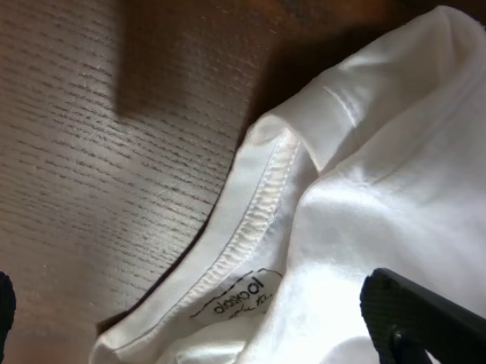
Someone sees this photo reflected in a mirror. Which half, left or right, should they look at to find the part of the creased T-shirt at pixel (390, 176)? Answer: Left
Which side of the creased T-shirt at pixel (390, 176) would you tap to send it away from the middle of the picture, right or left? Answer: Left
